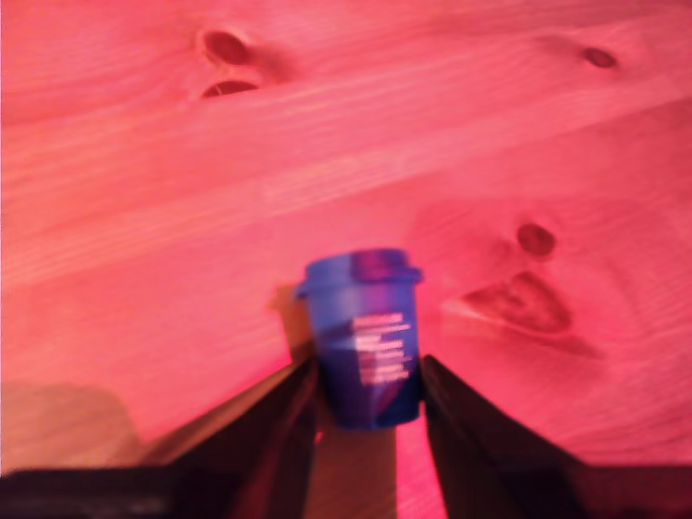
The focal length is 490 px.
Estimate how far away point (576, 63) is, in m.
0.220
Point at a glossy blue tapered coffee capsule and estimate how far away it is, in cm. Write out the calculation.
Location: (363, 336)
Edges: (360, 251), (360, 429)
Span in the image = 429 - 251 = 178 px
Real span: about 4.3 cm
Depth = focal length * real span / span in the image = 490 * 4.3 / 178 = 11.8 cm
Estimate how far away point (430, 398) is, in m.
0.111
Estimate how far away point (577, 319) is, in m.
0.173
